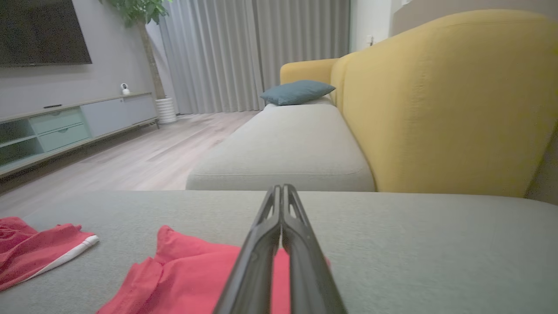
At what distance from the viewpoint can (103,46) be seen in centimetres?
245.7

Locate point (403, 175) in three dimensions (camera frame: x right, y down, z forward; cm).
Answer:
(28.5, 0.3, 49.1)

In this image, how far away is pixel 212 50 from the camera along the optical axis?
3.461 meters

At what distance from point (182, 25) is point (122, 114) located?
1943 millimetres

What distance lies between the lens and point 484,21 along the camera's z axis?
0.357m

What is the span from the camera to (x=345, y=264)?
240mm

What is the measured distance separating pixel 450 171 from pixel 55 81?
3.088m

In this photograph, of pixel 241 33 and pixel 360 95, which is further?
pixel 241 33

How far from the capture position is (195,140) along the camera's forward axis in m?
2.281

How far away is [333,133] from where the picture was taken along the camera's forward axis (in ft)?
2.720

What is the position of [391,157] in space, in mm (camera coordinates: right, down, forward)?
(267, -40, 510)

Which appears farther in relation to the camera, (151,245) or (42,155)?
(42,155)

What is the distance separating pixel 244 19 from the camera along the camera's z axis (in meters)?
3.216

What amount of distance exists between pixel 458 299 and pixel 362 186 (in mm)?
390

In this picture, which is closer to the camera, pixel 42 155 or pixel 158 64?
pixel 42 155

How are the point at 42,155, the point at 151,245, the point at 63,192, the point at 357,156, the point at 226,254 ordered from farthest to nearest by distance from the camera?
the point at 42,155, the point at 63,192, the point at 357,156, the point at 151,245, the point at 226,254

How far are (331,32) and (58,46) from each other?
3256mm

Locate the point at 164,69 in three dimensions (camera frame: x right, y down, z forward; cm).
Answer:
(-187.9, -171.0, 347.2)

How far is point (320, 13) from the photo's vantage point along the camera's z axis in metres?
3.084

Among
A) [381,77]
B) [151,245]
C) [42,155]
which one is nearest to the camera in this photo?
[151,245]

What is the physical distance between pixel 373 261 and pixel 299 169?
14.45 inches

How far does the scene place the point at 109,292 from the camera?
0.234 meters

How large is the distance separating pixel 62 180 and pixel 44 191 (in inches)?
6.09
